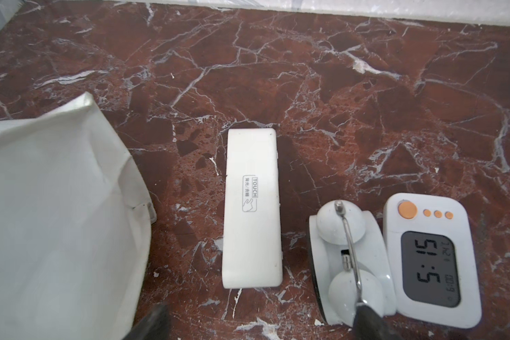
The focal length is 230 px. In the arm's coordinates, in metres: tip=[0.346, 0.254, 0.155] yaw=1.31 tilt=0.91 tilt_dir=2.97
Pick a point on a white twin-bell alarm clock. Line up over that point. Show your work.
White twin-bell alarm clock: at (334, 261)
Spot straight below the gripper: (278, 306)
Gap right in the picture ≈ 0.043 m
Gap up in the picture ≈ 0.028 m
Picture right, in the arm's axes = (cos(yaw), sin(yaw)) = (cos(1.31), sin(1.31)) = (0.258, 0.966)
Picture up, in the arm's axes = (-sin(yaw), cos(yaw)) = (-0.966, 0.258)
Move = gap right · picture right + gap up · picture up = 0.043 · (0.258, 0.966) + 0.028 · (-0.966, 0.258) = (-0.016, 0.049) m
Target = tip + move = (0.346, 0.254) + (-0.016, 0.049) = (0.330, 0.303) m
Length of the move = √((-0.016)² + 0.049²) = 0.052 m
Lined up before moving (within 0.02 m)? 0.052 ≥ 0.02, so no
